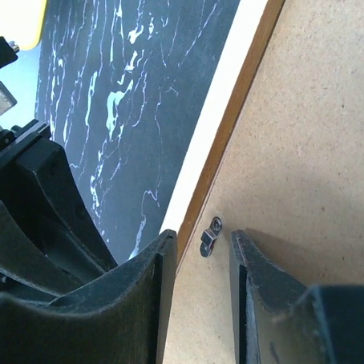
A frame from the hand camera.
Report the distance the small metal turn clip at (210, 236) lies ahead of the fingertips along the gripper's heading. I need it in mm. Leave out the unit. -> 10
